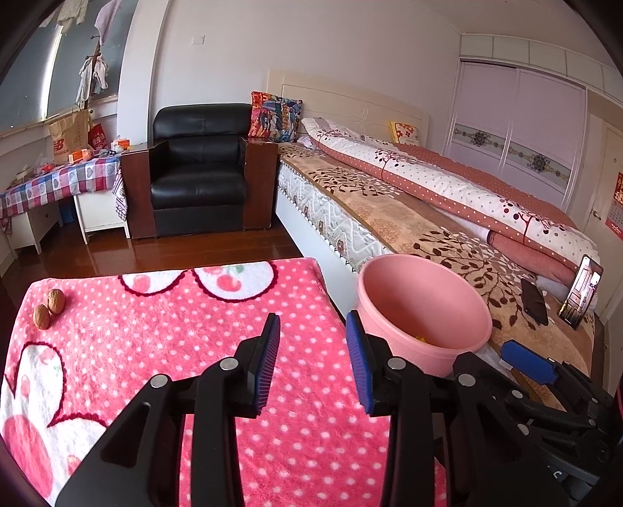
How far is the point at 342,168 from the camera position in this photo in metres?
1.048

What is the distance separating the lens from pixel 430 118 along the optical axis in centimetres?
218.6

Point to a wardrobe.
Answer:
(518, 129)

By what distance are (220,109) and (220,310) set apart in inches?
66.67

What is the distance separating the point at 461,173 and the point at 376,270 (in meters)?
1.409

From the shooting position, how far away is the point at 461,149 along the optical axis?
235.9cm

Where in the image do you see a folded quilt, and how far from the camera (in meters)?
(448, 183), 0.653 meters

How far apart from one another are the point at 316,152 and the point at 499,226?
1.146m

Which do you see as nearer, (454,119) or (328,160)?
(328,160)

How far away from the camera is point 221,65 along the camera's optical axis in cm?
130.4

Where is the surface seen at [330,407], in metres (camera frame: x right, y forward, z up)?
(0.017, 0.199, -0.145)

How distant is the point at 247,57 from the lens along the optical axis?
1.333m

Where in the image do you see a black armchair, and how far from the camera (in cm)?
(199,172), 122.4 cm

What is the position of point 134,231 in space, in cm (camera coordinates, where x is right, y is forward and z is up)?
(-106.4, 114.2, 15.3)

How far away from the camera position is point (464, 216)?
611 mm

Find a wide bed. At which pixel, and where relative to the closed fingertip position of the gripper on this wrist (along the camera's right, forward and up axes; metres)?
(409, 211), offset (0.291, 0.543, 0.173)

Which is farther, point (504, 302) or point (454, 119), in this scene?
point (454, 119)

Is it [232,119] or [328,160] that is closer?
[328,160]

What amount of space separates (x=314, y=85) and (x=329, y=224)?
1.464 meters

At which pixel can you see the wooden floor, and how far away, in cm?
(117, 254), 106.0 cm

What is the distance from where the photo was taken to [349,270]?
772mm

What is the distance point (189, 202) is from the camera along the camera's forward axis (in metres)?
1.170

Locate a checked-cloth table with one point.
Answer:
(58,183)
